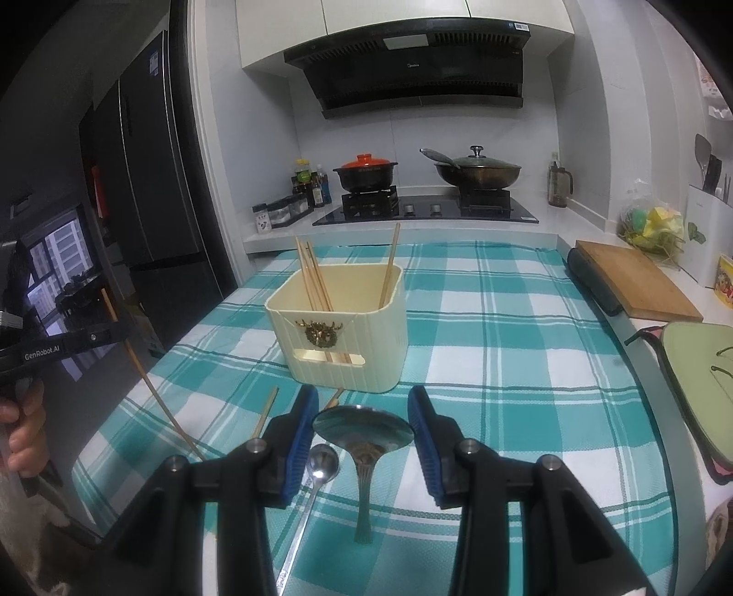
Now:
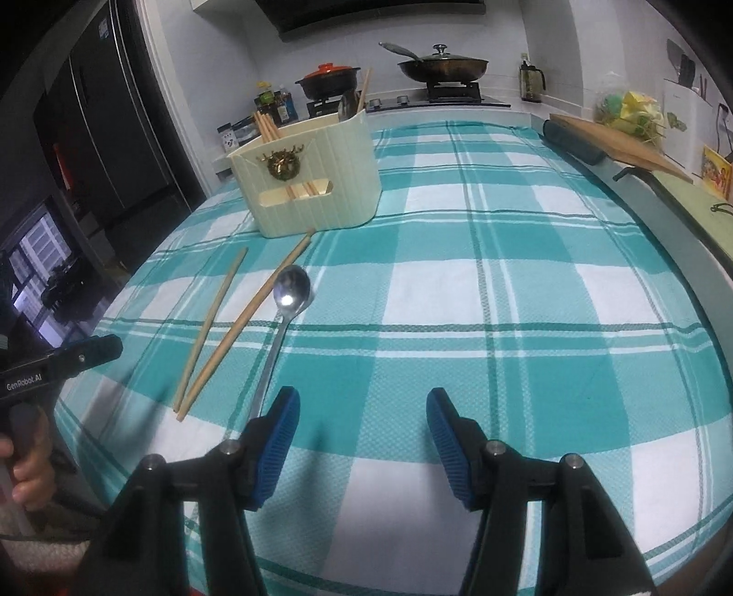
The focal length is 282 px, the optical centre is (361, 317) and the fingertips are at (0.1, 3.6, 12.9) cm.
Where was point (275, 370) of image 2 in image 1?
[306, 530]
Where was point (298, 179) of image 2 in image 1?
[333, 349]
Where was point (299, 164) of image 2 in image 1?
[336, 338]
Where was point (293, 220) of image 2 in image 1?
[324, 376]
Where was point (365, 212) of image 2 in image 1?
[391, 381]
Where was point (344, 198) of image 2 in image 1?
[373, 372]
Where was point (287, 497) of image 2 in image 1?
out of view
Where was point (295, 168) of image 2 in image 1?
[331, 340]
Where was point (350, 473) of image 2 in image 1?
out of view
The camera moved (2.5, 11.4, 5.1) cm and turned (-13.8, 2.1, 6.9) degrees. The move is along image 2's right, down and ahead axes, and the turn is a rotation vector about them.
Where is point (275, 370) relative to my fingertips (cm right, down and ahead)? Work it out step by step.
Match in image 1: (306, 530)
Lens distortion: too large to triangulate
Depth by eye ≈ 20.3 cm
Right of the camera ≈ -6.5 cm
Down from the camera ≈ 4.1 cm
Offset = (right, down, depth) - fingertips = (-6.5, 4.1, 20.3) - (0.1, 3.6, 12.9) = (-6.6, 0.5, 7.4) cm
Between the fingers? no
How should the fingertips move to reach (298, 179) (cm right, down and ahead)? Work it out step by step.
Match in image 1: (333, 349)
Lens distortion: too large to triangulate
Depth by eye ≈ 27.9 cm
Right of the camera ≈ -6.9 cm
Down from the camera ≈ -15.1 cm
Offset = (right, down, depth) - fingertips = (-6.9, -15.1, 27.9) - (0.1, 3.6, 12.9) = (-7.0, -18.7, 15.0) cm
Between the fingers? no
